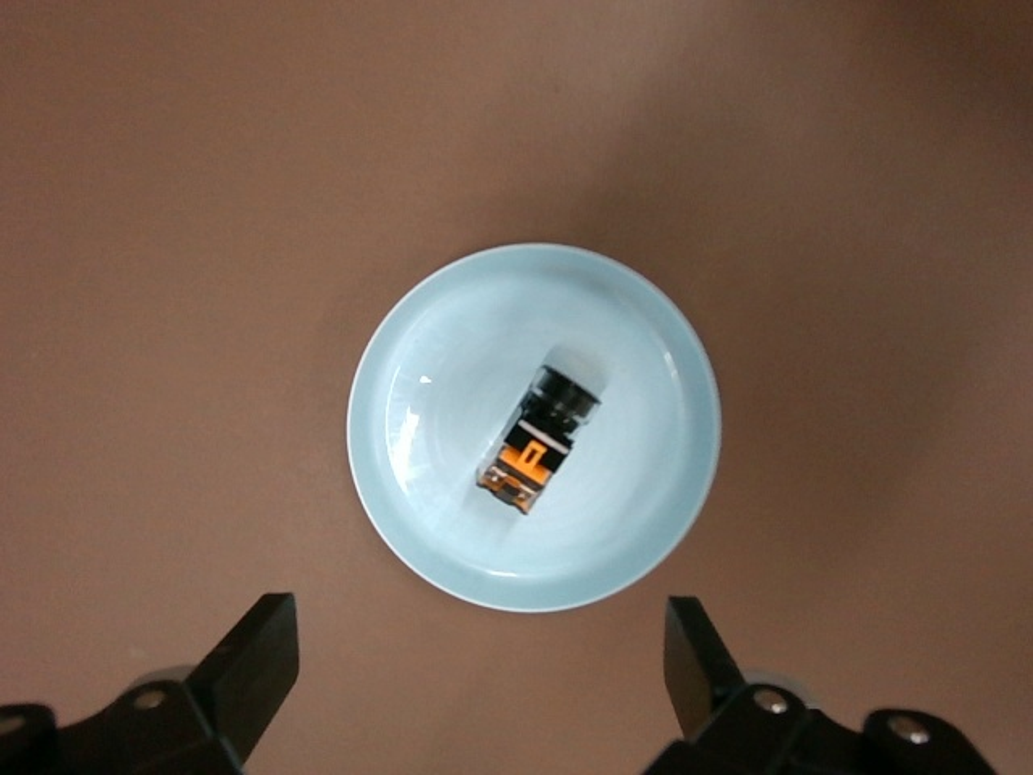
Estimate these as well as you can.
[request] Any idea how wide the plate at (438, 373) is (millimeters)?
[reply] 186 mm.
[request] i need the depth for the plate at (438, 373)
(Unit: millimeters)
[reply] 316 mm.
